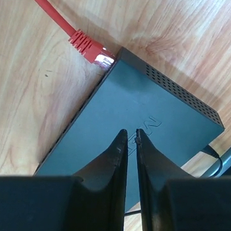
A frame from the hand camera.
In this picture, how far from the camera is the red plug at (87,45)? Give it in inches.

6.5 in.

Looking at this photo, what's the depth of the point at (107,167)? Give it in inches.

Roughly 3.5 in from the viewpoint.

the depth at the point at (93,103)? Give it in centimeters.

18.0 cm from the camera.

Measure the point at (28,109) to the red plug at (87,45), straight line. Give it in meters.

About 0.091 m apart.

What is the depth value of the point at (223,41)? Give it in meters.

0.166 m or so.

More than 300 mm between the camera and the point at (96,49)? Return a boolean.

False

